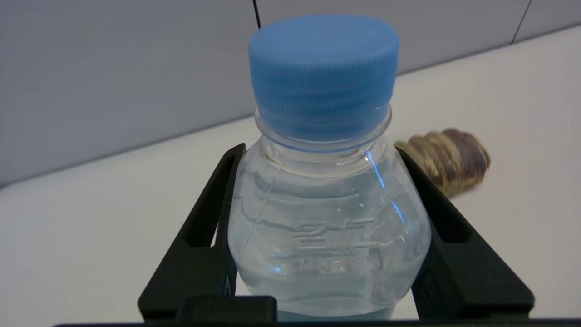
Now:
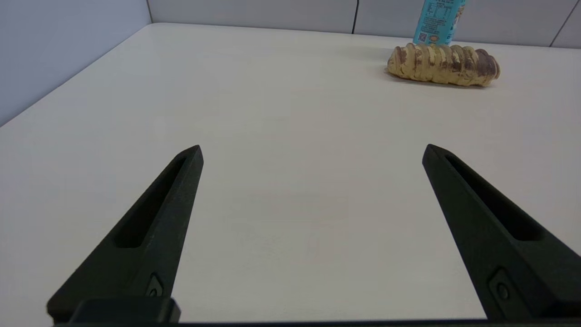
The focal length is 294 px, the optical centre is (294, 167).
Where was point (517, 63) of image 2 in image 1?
[488, 101]
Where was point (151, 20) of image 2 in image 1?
out of view
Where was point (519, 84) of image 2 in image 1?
[508, 154]
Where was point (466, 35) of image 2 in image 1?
[413, 65]
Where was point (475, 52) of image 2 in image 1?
[453, 146]
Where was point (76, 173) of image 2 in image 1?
out of view
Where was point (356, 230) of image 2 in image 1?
out of view
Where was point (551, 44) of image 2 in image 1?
[509, 43]
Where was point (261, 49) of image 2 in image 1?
[158, 209]
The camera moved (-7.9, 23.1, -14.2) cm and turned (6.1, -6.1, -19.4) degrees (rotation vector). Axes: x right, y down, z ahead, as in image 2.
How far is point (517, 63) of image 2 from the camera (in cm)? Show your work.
Match in image 1: (488, 101)
Lens distortion: small
With the camera's turn undone = (488, 101) rotated by (-6.1, 6.1, 19.4) degrees = (541, 207)
Parallax in y = 207 - 63 = 144 px
Pixels from centre = 207 - 167 = 40 px
Depth = (focal length · move down - pixels from centre · move ahead) / parallax = (294 · 23.1 - 40 · (-14.2)) / 144 = (6791.4 - (-568)) / 144 = 7359.4 / 144 = 51.1 cm
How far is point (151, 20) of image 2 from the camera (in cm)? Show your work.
Match in image 1: out of view, so can't triangulate
Depth ≈ 56.9 cm
